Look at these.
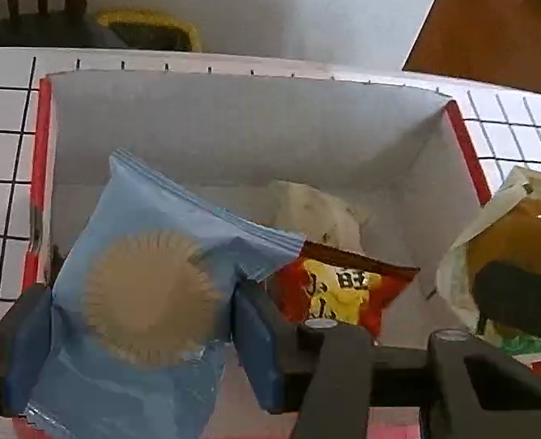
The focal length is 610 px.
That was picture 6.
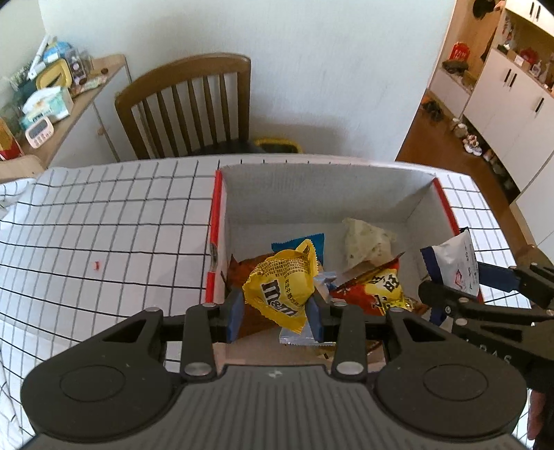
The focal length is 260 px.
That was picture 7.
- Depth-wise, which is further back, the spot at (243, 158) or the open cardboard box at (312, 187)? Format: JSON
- {"value": "spot at (243, 158)"}
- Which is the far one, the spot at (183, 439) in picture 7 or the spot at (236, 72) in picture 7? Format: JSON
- {"value": "spot at (236, 72) in picture 7"}
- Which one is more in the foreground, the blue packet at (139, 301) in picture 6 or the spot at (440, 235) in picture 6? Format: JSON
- {"value": "blue packet at (139, 301) in picture 6"}
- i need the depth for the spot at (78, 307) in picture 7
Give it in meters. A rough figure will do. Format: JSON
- {"value_m": 0.28}
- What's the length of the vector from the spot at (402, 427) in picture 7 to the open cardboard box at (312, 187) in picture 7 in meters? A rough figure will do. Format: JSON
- {"value_m": 0.29}
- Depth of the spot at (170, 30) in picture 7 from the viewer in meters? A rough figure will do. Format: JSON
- {"value_m": 0.67}
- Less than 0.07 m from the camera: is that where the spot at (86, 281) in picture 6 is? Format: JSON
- {"value": false}
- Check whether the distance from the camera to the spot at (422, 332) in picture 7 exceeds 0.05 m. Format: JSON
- {"value": true}
